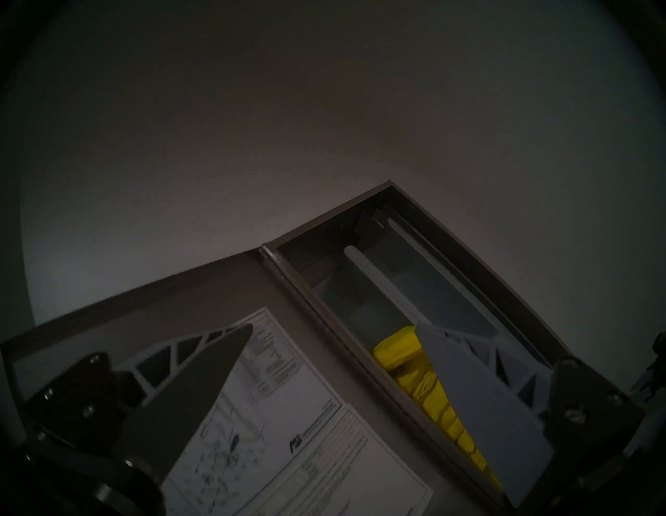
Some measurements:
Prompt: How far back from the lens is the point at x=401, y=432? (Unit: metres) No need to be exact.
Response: 0.26 metres

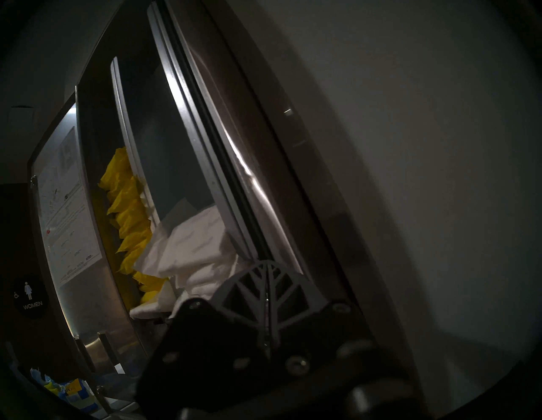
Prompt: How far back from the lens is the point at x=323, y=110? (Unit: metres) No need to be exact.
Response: 0.15 metres

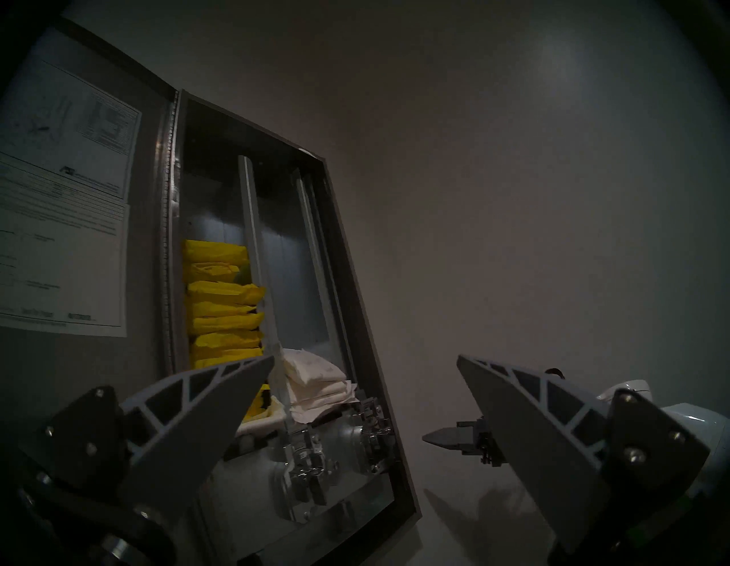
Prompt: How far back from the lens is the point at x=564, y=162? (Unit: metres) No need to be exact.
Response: 0.54 metres

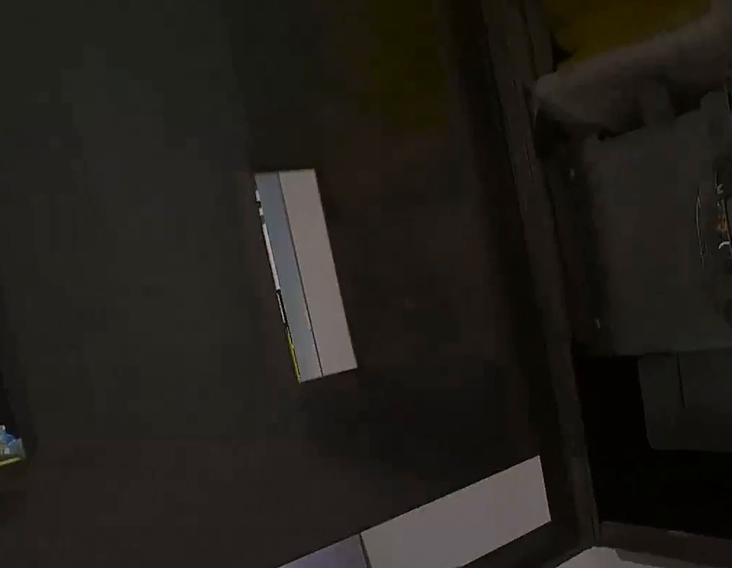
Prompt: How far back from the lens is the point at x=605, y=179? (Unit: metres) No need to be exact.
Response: 0.31 metres

